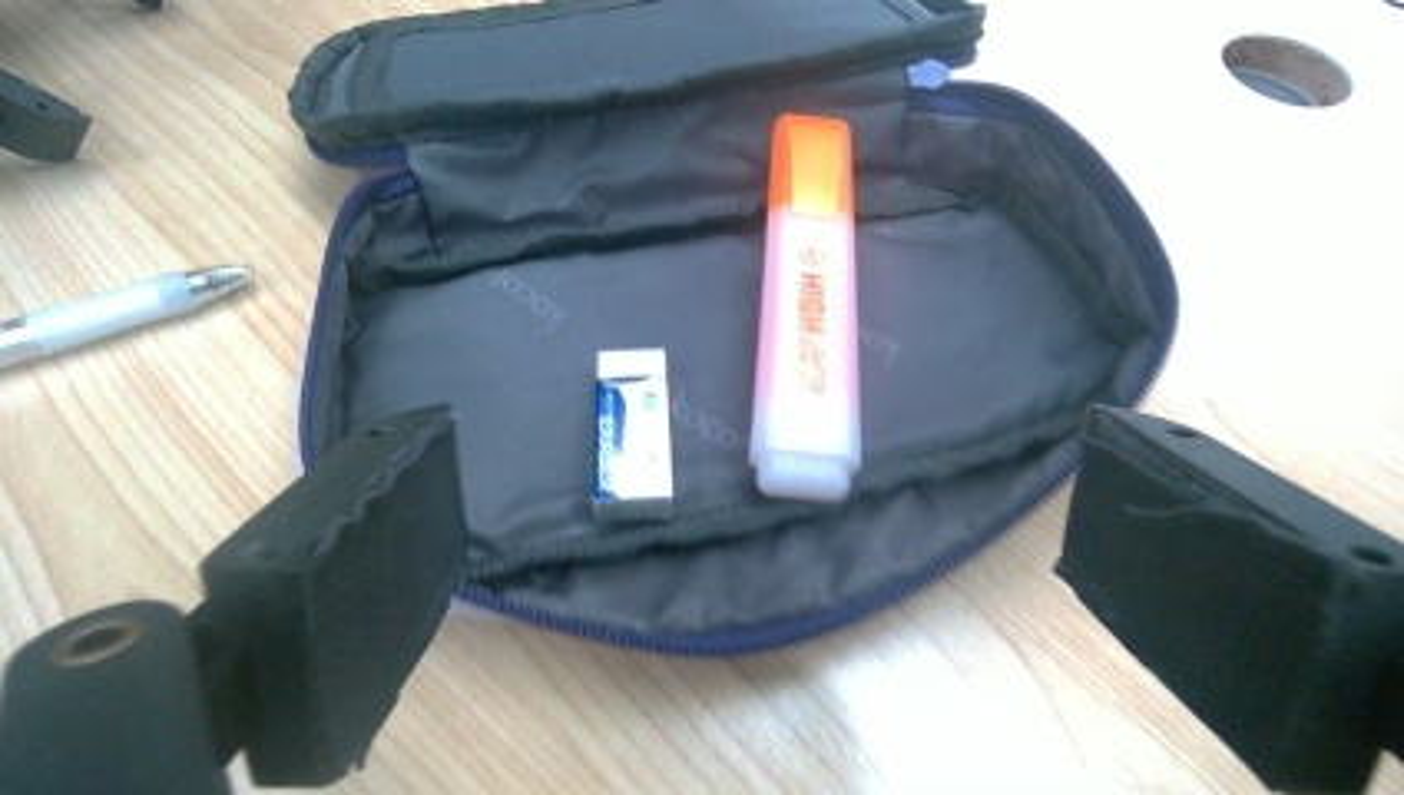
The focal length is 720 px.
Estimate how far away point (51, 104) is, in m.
0.22
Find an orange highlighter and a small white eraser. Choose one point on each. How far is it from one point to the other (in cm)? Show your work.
Orange highlighter: pixel (809, 316), depth ≈ 18.0 cm
Small white eraser: pixel (634, 422), depth ≈ 17.0 cm
Gap across the image ≈ 5.0 cm
Depth gap = 18.0 - 17.0 = 1.0 cm
Total distance = sqrt(gap across the image^2 + depth gap^2) = sqrt(5.0^2 + 1.0^2) = 5.1 cm
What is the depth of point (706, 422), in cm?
18.4
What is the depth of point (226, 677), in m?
0.06
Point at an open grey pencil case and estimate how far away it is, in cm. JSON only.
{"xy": [548, 200], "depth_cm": 21.6}
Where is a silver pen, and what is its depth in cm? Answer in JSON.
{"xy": [117, 309], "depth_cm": 19.5}
